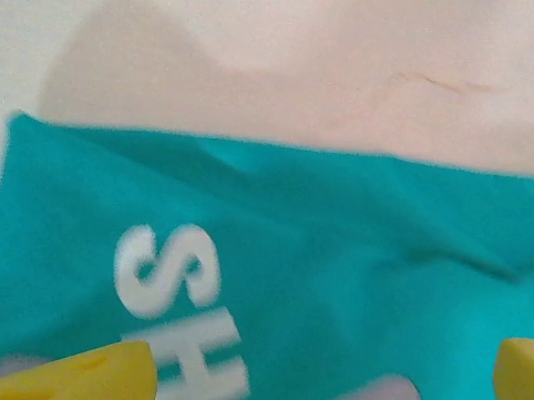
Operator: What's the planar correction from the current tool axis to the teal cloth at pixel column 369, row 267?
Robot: You'd move 1.9cm to the right and 3.0cm down.
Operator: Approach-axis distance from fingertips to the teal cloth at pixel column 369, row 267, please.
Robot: Roughly 8.0cm ahead of the tips.
